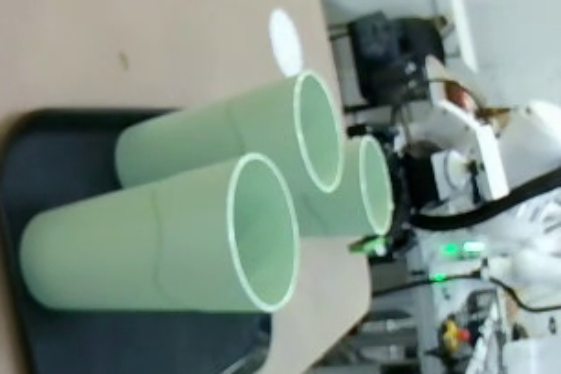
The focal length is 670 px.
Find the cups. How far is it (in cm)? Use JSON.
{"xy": [160, 244], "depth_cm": 34.8}
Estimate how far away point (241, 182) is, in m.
0.382
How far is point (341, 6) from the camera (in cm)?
373.1
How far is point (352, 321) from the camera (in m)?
0.944
